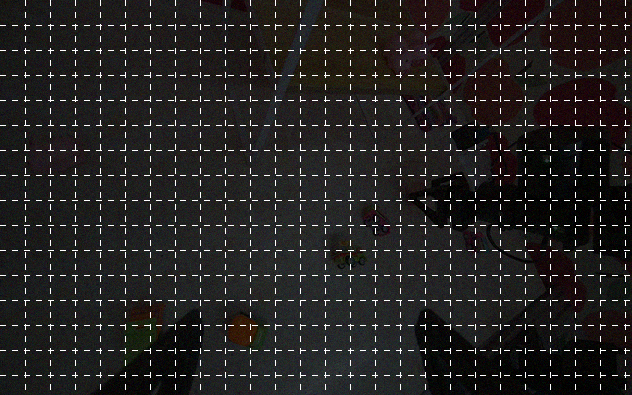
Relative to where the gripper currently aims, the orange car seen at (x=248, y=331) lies 68 mm to the left and 152 mm down.
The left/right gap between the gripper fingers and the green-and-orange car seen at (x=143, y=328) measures 162 mm to the left.
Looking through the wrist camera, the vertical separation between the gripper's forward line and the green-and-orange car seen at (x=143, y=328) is 120 mm down.
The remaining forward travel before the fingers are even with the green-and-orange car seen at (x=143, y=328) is 78 mm.
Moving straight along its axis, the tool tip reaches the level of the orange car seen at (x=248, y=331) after 95 mm.
